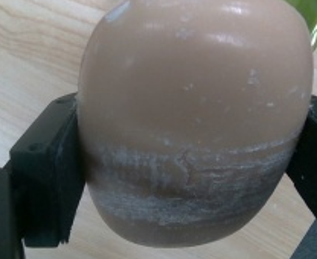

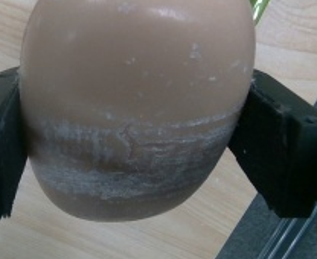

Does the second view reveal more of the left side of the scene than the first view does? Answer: no
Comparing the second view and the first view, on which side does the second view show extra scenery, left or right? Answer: right
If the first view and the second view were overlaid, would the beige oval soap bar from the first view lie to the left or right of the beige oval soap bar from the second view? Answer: right
